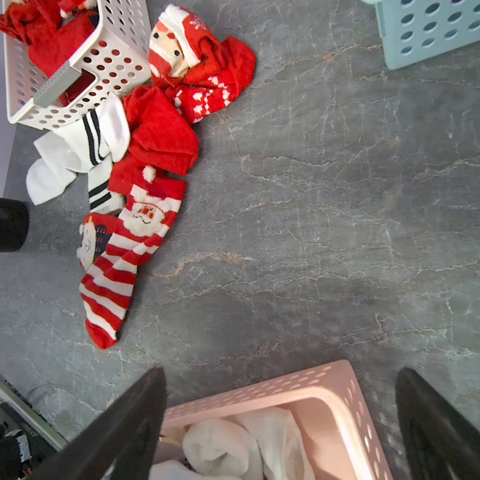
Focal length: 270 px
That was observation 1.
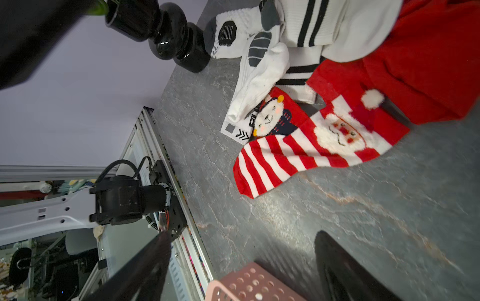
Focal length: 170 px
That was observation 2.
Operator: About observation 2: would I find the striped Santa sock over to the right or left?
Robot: right
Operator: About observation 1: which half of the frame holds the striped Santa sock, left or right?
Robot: left
